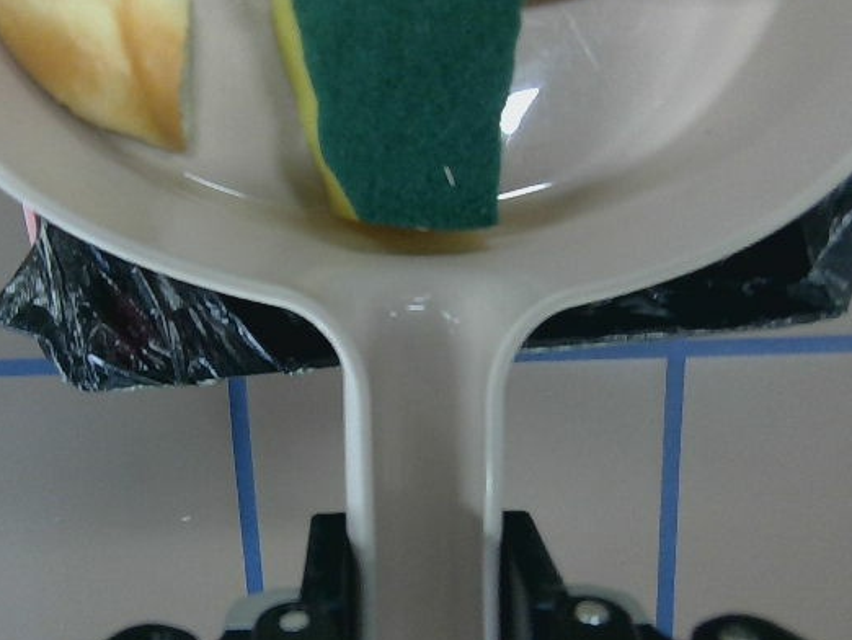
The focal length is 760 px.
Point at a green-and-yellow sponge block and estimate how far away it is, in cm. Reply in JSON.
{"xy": [397, 66], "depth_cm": 18.4}
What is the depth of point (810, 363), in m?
0.41
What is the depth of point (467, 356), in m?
0.15
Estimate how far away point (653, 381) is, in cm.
41.5
